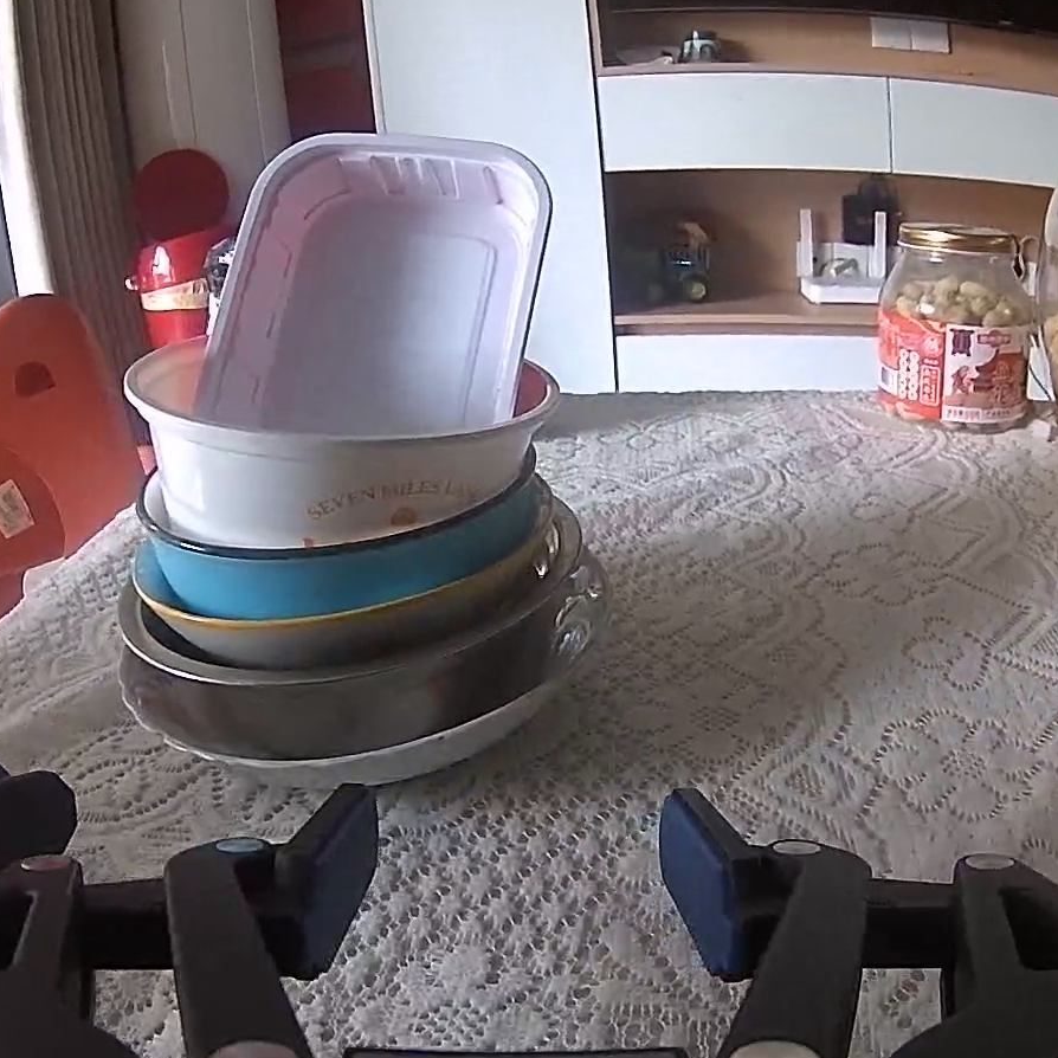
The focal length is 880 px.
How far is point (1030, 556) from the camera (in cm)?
39.7
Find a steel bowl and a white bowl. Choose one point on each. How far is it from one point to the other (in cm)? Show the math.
Steel bowl: pixel (256, 714), depth ≈ 25.9 cm
White bowl: pixel (256, 489), depth ≈ 24.5 cm
Offset in the image plane ≈ 6.7 cm
Depth offset = 25.9 - 24.5 = 1.4 cm
Distance = sqrt(offset in the image plane^2 + depth offset^2) = sqrt(6.7^2 + 1.4^2) = 6.8 cm
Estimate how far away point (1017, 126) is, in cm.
137.7
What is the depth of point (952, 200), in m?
1.745
